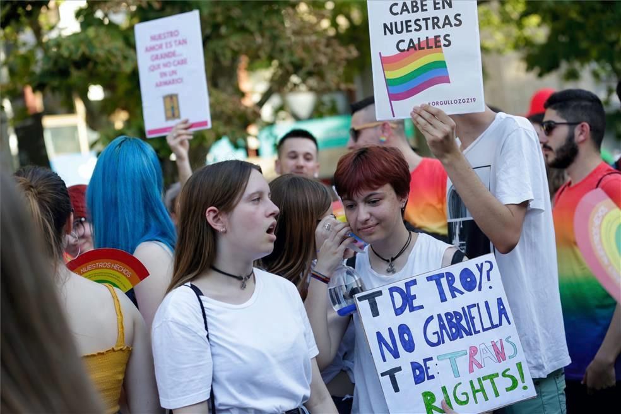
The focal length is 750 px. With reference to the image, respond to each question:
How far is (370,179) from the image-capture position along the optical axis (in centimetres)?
311

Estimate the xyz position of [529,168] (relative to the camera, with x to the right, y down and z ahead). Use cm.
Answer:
(88, -16, 304)

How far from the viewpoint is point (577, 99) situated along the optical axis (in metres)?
4.44

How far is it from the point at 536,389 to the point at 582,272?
45.6 inches

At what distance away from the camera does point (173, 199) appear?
5.44 m

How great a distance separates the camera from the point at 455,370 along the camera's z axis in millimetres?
2838

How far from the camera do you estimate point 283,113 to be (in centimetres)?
1206

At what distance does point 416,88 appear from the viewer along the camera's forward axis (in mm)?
3131

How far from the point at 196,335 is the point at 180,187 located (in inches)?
111

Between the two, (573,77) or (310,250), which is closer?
(310,250)

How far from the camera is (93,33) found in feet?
22.4

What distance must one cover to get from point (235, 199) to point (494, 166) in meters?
1.13

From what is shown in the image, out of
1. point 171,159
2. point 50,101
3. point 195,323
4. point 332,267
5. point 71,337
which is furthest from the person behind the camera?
point 50,101

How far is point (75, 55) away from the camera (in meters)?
6.70

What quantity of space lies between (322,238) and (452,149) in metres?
0.70

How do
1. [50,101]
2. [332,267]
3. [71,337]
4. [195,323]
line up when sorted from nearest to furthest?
[71,337]
[195,323]
[332,267]
[50,101]

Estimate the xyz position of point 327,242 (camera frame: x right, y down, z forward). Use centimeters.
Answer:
(7, 15, 310)

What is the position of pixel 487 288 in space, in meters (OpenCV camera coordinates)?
(0.69, 0.32, 2.92)

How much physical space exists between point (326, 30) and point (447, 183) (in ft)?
19.8

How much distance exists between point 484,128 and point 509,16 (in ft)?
33.0

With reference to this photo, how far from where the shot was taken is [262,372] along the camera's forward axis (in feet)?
8.21

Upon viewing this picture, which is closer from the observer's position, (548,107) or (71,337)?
(71,337)
